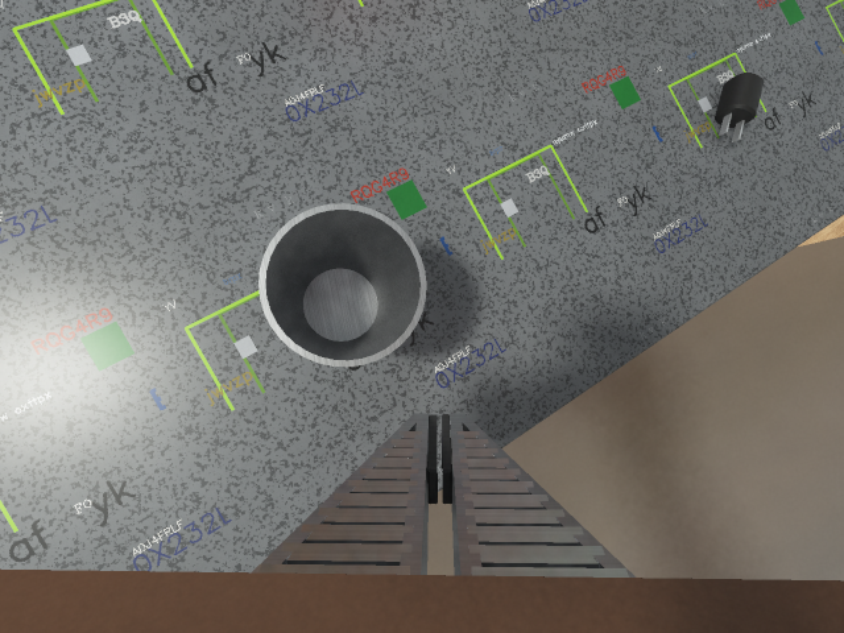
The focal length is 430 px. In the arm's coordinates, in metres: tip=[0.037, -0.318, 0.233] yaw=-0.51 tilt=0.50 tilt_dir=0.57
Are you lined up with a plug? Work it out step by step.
Plug: pixel (739, 103)
Spot straight below the gripper: (370, 383)
Offset right in the image ≈ 0.286 m
Offset up in the image ≈ 0.215 m
Image right, in the arm's axes = (cos(yaw), sin(yaw)) = (cos(-0.51), sin(-0.51)) = (0.873, -0.488)
Image up, in the arm's axes = (-sin(yaw), cos(yaw)) = (0.488, 0.873)
Move = offset right * image right + offset up * image up = 0.286 * (0.873, -0.488) + 0.215 * (0.488, 0.873) = (0.355, 0.048) m
Goal = tip + move = (0.037, -0.318) + (0.355, 0.048) = (0.392, -0.270) m
Distance to move = sqrt(0.355^2 + 0.048^2) = 0.358 m
Lined up (within 0.02 m)? 0.358 >= 0.02, so no
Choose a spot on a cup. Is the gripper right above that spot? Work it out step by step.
Cup: pixel (342, 285)
Spot straight below the gripper: (370, 383)
Offset right in the image ≈ -0.020 m
Offset up in the image ≈ 0.064 m
Image right, in the arm's axes = (cos(yaw), sin(yaw)) = (cos(-0.51), sin(-0.51)) = (0.873, -0.488)
Image up, in the arm's axes = (-sin(yaw), cos(yaw)) = (0.488, 0.873)
Move = offset right * image right + offset up * image up = -0.020 * (0.873, -0.488) + 0.064 * (0.488, 0.873) = (0.014, 0.066) m
Goal = tip + move = (0.037, -0.318) + (0.014, 0.066) = (0.051, -0.252) m
Distance to move = sqrt(0.014^2 + 0.066^2) = 0.067 m
Lined up (within 0.02 m)? 0.067 >= 0.02, so no
